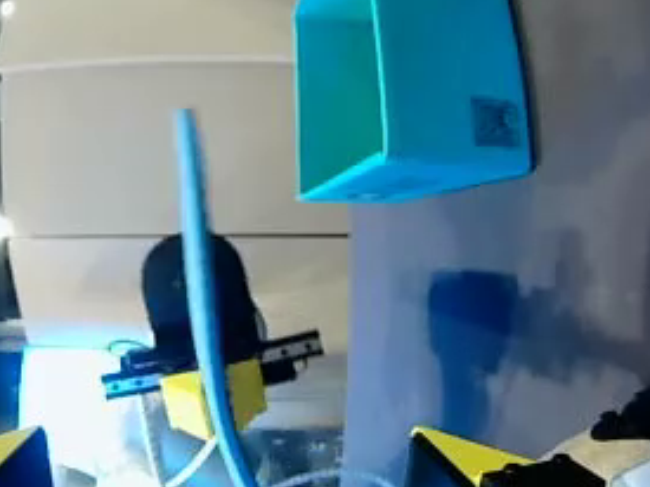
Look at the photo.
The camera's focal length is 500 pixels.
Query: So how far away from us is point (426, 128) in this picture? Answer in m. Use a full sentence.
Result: Point (426, 128) appears at a camera distance of 0.381 metres.
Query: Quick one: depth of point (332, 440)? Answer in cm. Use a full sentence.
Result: The camera sees point (332, 440) at a depth of 223.1 centimetres.
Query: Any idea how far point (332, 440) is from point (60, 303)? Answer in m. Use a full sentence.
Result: The distance separating point (332, 440) and point (60, 303) is roughly 1.389 metres.
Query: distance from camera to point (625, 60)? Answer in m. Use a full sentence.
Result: The range from the camera to point (625, 60) is 0.285 metres.
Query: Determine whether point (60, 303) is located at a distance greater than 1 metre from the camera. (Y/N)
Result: Y.
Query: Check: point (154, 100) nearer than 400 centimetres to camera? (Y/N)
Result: Y.
